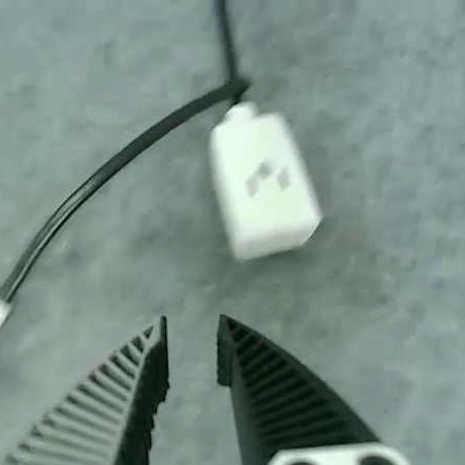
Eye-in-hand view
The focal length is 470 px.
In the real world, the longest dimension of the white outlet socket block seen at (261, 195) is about 2.3 inches.
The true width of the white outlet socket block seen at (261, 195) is 1.3 inches.
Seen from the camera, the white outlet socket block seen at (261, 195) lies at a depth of 6.5 inches.
